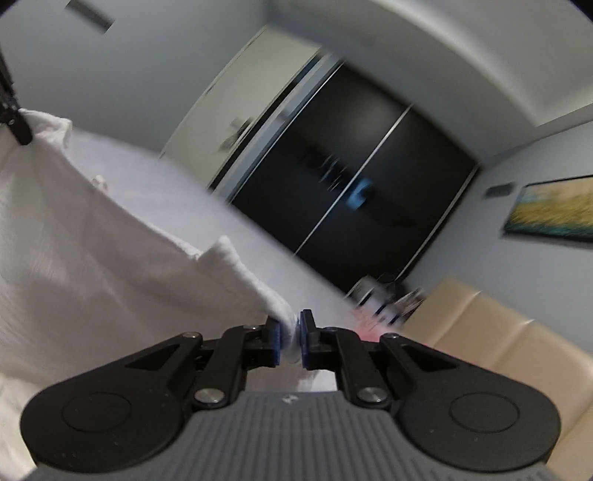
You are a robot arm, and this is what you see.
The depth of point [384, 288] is 204.6 centimeters.
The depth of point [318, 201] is 254.8 centimeters.
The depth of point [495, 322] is 93.0 centimeters.
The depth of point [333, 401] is 5.5 centimeters.
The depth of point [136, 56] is 144.2 centimeters.
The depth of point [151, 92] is 185.8 centimeters.
